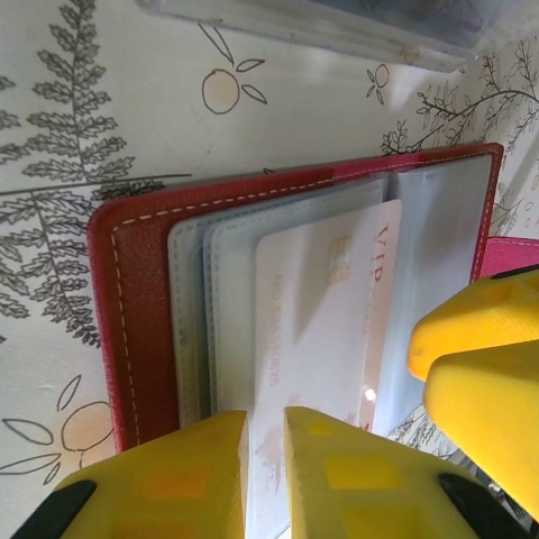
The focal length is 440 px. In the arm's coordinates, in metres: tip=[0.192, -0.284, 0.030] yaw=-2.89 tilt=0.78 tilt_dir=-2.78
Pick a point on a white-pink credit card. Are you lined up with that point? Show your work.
White-pink credit card: at (327, 303)
Going straight down, the gripper lands at: (242, 413)
Gap right in the picture ≈ 0.029 m
Gap up in the picture ≈ 0.017 m
Picture right, in the arm's axes = (cos(yaw), sin(yaw)) = (cos(-2.89), sin(-2.89)) = (-0.969, -0.249)
Picture up, in the arm's axes = (-sin(yaw), cos(yaw)) = (0.249, -0.969)
Move = gap right × picture right + gap up × picture up = 0.029 × (-0.969, -0.249) + 0.017 × (0.249, -0.969) = (-0.024, -0.024) m
Goal = tip + move = (0.192, -0.284) + (-0.024, -0.024) = (0.168, -0.308) m
Length of the move = √((-0.024)² + (-0.024)²) = 0.034 m
Lined up (within 0.02 m)? 0.034 ≥ 0.02, so no
